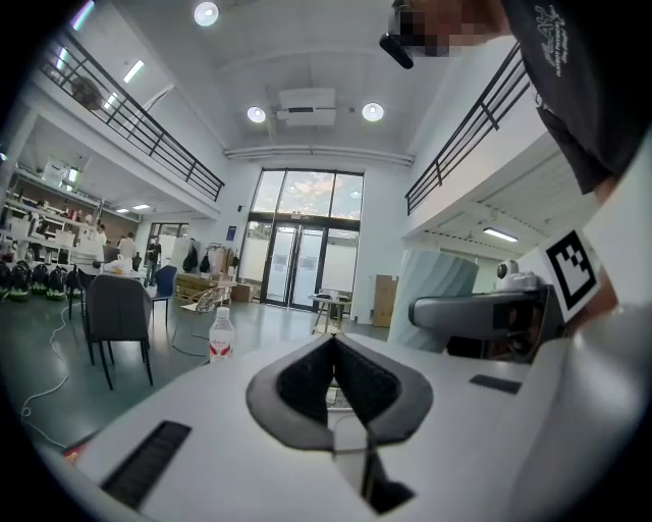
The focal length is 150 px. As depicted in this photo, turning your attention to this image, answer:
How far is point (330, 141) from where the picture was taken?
3873 mm

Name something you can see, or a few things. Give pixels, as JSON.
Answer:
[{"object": "water bottle", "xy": [221, 334]}]

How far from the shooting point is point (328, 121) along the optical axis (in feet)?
10.790

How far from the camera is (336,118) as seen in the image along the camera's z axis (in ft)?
10.975

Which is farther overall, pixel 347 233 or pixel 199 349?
pixel 347 233

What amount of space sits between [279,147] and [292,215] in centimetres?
212.2

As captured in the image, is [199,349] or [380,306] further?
[380,306]

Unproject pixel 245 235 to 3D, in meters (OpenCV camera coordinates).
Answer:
(-2.460, -0.766, 4.192)

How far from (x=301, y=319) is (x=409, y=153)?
5.412 m

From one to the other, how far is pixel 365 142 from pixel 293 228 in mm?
3367

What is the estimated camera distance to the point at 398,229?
401.4 centimetres

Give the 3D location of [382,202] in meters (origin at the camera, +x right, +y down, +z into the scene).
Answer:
(1.547, -1.675, 4.112)

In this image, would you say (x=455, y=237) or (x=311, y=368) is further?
(x=455, y=237)

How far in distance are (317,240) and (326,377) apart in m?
4.255

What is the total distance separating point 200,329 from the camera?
1714 mm

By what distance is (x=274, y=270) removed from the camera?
4166mm

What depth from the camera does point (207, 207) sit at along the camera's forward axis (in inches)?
139.00

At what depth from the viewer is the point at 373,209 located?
409.6cm
